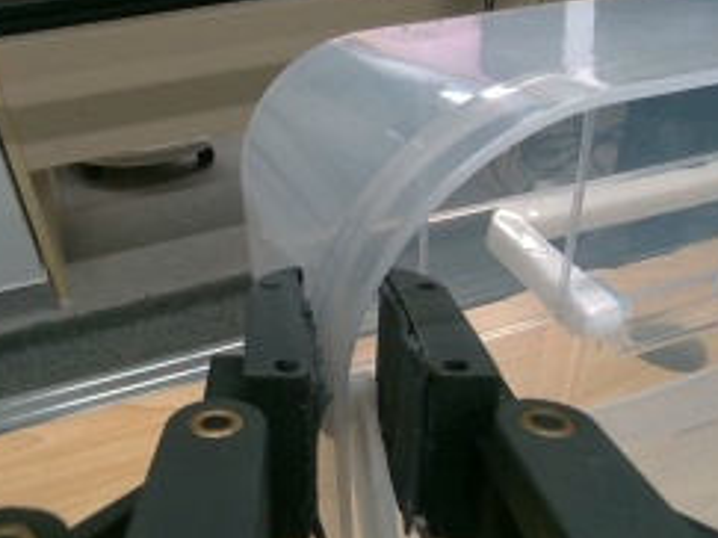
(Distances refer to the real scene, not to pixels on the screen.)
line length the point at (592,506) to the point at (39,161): 1.3 m
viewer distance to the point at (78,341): 1.3 m
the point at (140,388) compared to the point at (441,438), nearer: the point at (441,438)
